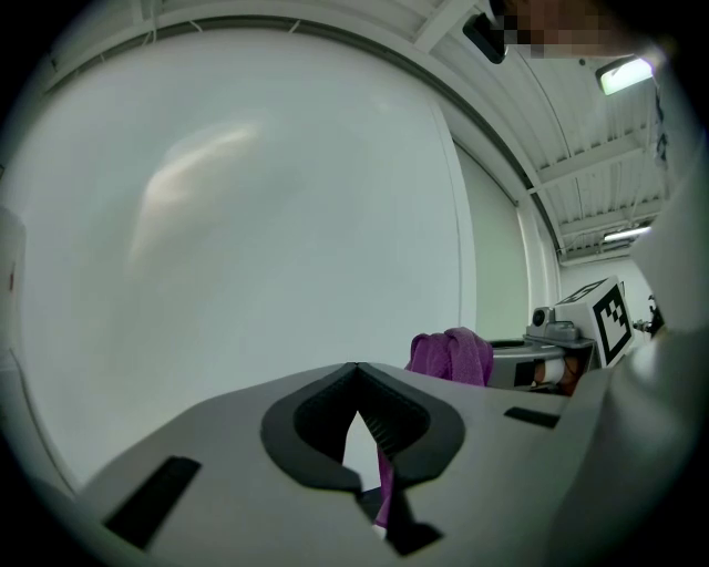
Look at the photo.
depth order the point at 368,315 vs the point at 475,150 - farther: The point at 475,150
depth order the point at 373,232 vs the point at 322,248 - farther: The point at 373,232
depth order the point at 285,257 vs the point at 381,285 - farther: The point at 381,285
